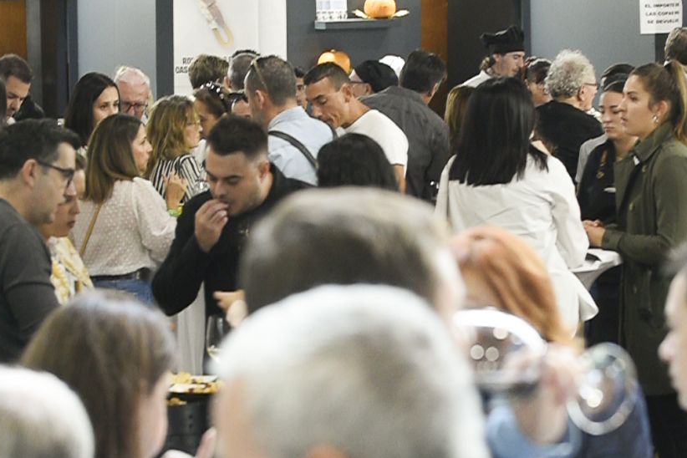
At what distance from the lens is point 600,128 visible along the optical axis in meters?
9.33

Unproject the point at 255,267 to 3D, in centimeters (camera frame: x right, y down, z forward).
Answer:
(-9, 4, 206)

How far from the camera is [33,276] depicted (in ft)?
15.5

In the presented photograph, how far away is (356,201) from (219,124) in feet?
11.4

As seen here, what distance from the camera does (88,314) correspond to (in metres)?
2.86

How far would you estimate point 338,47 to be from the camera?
58.8 ft

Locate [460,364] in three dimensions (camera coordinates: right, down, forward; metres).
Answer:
(0.09, 0.11, 1.55)

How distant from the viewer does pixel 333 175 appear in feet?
17.7

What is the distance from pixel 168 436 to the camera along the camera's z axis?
5.45m

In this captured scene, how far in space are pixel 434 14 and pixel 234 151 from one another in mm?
15537

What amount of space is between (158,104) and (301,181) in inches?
91.4

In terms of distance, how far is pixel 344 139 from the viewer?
5436 mm

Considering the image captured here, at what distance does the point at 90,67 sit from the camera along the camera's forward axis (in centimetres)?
1675

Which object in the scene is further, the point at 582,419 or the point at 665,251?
the point at 665,251

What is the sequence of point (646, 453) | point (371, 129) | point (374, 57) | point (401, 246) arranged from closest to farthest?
point (401, 246), point (646, 453), point (371, 129), point (374, 57)

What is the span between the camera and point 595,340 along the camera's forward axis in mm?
8004

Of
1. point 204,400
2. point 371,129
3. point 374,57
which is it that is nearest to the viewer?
point 204,400

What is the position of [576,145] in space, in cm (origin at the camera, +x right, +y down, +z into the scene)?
(110, -39, 916)

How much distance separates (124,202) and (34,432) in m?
4.37

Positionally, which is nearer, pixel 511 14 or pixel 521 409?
pixel 521 409

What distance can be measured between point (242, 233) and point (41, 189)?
2.64 feet

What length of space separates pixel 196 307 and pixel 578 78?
110 inches

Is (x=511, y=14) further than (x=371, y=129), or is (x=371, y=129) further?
(x=511, y=14)
